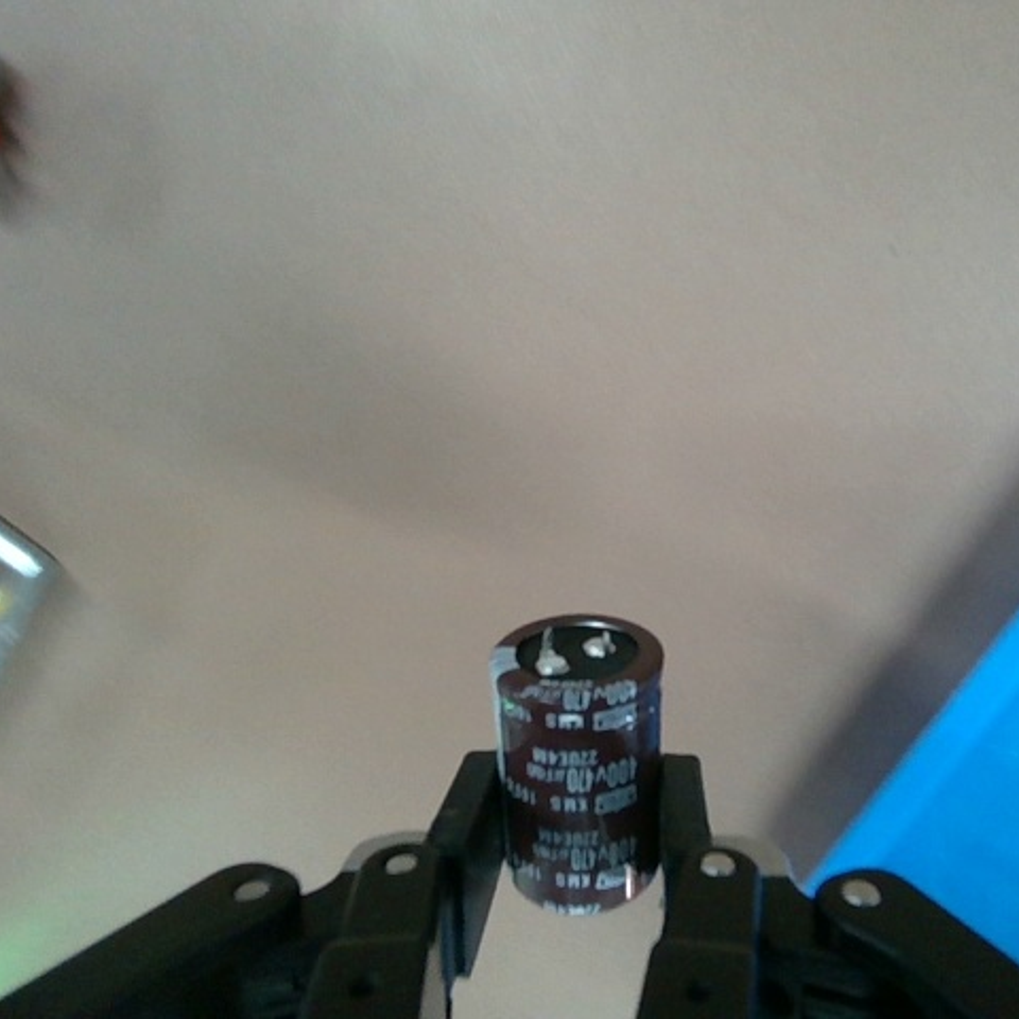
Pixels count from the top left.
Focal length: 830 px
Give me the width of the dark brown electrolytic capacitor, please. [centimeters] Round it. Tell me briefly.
About 3 cm.
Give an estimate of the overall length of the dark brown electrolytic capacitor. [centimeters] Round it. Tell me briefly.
Best guess, 5 cm.
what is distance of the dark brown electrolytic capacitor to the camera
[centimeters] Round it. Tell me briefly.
14 cm, roughly.
